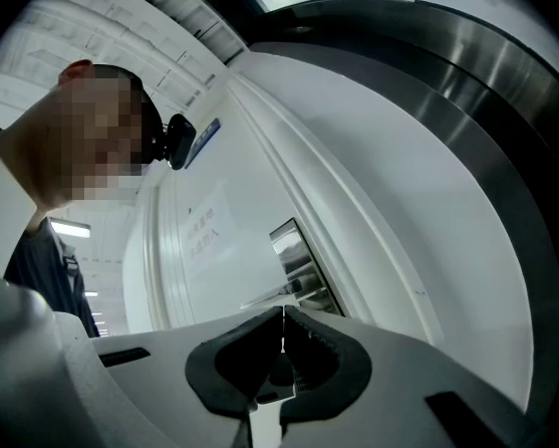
Looking through the camera, the lock plate at pixel (x=302, y=260) is about 28 centimeters away.
Seen from the camera, pixel (x=217, y=114) lies at a depth of 66 centimeters.
Looking through the camera, pixel (x=260, y=250) is about 35 centimeters away.
Pixel (x=286, y=173) sits 31 centimeters from the camera.
In this image, the depth of pixel (x=172, y=241) is roughly 61 centimeters.
Pixel (x=333, y=232) and pixel (x=303, y=243) differ in depth, and the closer of them is pixel (x=333, y=232).
The camera is separated from pixel (x=329, y=119) by 29 centimeters.
